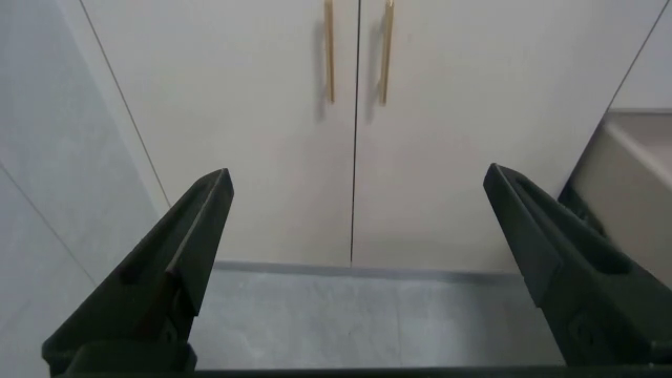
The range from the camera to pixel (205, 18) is 50.0 cm.
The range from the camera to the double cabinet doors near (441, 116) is 57.5 cm.
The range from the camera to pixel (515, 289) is 92.7 cm.
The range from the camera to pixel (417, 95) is 55.3 cm.
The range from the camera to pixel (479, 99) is 54.9 cm.
